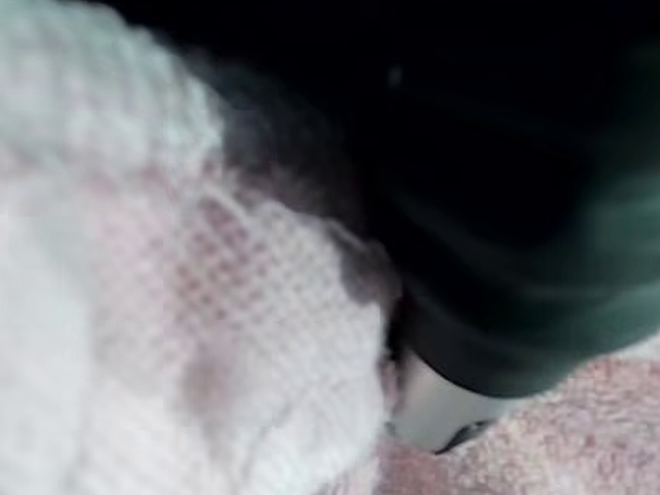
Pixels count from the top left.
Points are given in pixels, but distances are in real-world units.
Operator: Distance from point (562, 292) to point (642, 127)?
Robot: 1.9 centimetres.
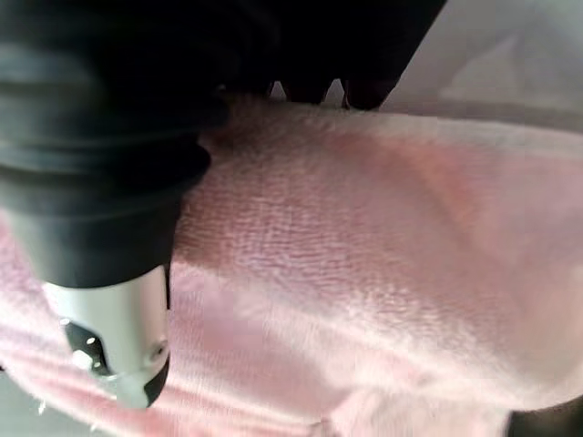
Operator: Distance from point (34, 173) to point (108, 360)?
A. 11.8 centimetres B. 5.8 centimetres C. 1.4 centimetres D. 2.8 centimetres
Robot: B.
